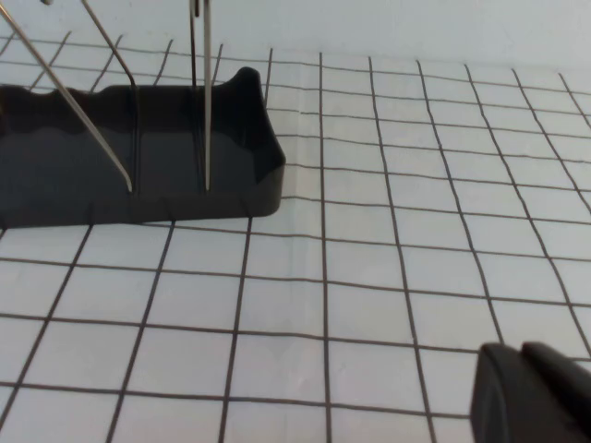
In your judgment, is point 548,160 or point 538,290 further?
point 548,160

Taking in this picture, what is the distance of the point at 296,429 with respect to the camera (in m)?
0.27

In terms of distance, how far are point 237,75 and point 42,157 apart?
15.8 centimetres

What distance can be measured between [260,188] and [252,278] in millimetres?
61

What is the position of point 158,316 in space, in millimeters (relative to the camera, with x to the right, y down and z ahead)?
(-73, 45, 304)

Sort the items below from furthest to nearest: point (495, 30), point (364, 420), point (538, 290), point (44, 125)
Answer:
point (495, 30), point (44, 125), point (538, 290), point (364, 420)

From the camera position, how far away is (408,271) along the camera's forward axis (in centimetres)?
34.7

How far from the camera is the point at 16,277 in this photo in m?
0.32

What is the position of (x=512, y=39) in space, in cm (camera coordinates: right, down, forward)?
(21.5, -19.2, 55.7)

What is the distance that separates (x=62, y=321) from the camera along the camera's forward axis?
0.30m

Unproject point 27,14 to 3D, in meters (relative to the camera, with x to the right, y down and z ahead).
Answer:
(-0.258, -0.213, 0.546)

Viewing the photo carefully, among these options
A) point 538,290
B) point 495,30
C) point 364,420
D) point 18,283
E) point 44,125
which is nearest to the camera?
point 364,420

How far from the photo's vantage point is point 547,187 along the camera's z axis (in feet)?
1.40

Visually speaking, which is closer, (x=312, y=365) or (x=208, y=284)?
(x=312, y=365)

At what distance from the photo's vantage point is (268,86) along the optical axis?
19.78 inches

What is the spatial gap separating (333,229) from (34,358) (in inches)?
7.49

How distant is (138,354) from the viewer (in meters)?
0.29

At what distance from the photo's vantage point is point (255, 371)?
28.5cm

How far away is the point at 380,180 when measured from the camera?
1.361 ft

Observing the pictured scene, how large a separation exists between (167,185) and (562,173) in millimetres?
303

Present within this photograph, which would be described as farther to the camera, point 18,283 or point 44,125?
point 44,125

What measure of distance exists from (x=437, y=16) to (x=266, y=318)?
0.38 metres

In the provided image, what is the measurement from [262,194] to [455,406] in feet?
0.56
